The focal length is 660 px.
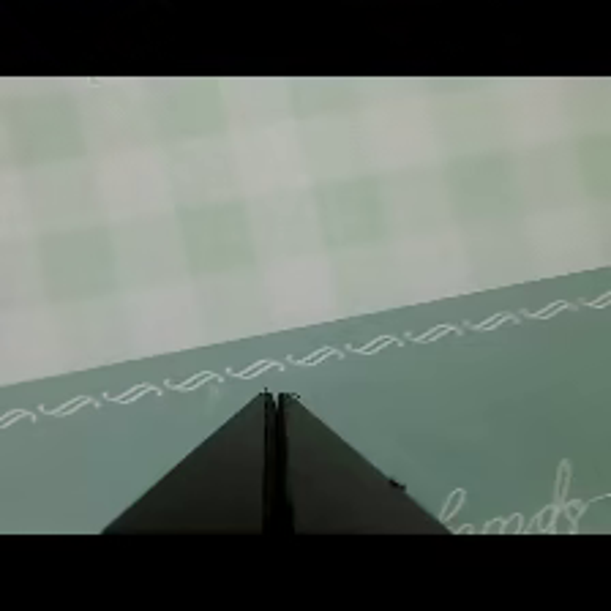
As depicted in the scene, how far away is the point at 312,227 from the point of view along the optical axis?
36.6 cm

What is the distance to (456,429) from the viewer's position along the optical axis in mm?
374

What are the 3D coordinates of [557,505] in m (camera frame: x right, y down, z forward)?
(0.158, 0.110, 0.379)

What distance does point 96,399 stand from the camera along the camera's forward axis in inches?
14.10

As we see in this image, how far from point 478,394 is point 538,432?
0.138 feet

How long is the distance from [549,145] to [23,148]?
29.4 cm

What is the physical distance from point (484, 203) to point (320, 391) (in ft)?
0.467

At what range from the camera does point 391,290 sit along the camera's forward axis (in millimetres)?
370

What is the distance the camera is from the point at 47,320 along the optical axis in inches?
13.98

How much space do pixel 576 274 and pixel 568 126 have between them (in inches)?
3.36

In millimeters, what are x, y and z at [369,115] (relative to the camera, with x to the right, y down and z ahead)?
(48, -113, 369)

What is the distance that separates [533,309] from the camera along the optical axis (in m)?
0.377

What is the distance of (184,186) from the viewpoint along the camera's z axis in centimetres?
36.0

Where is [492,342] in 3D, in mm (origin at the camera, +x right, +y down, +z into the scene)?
(119, 15, 375)

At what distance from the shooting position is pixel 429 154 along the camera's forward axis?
37.2 cm

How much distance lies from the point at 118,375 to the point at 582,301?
267 mm

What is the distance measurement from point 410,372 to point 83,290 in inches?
7.37

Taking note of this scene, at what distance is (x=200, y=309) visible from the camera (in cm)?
36.2
